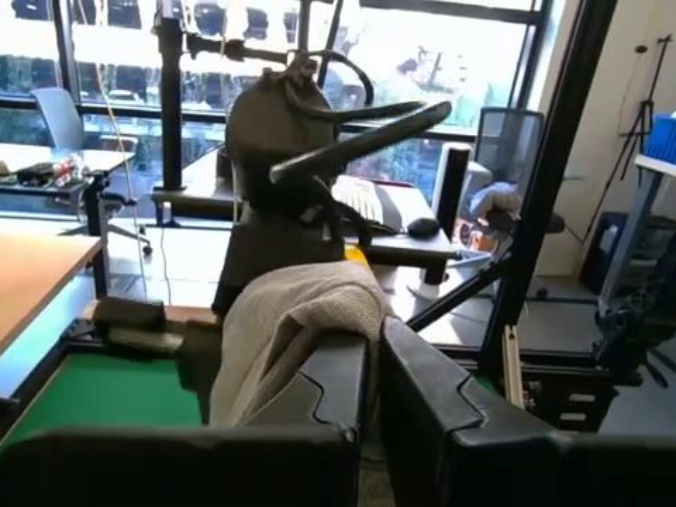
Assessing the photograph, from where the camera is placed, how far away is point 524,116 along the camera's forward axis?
297.3 cm

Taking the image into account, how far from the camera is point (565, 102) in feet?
2.01

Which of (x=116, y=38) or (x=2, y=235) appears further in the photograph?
(x=116, y=38)

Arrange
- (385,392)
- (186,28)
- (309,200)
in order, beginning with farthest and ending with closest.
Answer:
(186,28)
(309,200)
(385,392)

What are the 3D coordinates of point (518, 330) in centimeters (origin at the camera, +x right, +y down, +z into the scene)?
(94.4, 40.2, 242.8)

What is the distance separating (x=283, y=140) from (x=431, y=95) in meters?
3.41

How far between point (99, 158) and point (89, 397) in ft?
6.51

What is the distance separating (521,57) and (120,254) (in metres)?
3.11

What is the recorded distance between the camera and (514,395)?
721 millimetres

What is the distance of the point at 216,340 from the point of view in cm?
24.8

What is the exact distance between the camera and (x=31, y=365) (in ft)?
2.31

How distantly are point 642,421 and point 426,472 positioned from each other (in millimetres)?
2246

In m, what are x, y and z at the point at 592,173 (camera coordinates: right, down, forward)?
(1.583, -0.497, 2.920)

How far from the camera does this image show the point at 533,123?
2967mm

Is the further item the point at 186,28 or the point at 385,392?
the point at 186,28

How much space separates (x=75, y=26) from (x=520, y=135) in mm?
2965

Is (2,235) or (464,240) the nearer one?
(2,235)

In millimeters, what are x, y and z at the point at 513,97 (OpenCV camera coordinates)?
(1277, -1138, 3399)

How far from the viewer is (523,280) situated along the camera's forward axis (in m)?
0.72

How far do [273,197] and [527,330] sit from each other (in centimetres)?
245.5

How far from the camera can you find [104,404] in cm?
64.6

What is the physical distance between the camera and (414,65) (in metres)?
3.33

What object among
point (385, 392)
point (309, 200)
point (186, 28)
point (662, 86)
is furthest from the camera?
point (662, 86)
